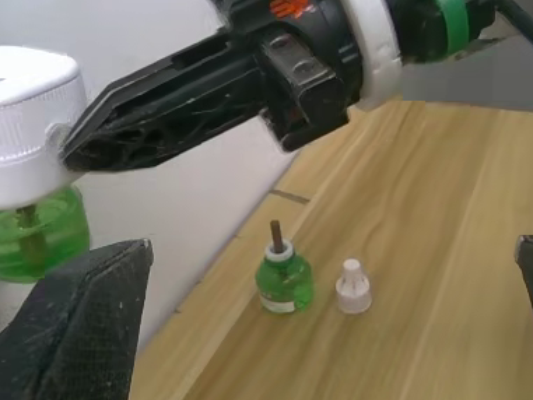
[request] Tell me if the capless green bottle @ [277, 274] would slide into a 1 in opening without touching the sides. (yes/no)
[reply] no
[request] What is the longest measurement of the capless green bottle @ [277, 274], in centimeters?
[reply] 7 cm
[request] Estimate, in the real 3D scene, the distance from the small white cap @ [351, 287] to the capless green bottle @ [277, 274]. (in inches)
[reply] 2 in
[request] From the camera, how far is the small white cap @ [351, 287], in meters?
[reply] 0.42 m
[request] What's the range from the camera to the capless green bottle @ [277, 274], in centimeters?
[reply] 42 cm
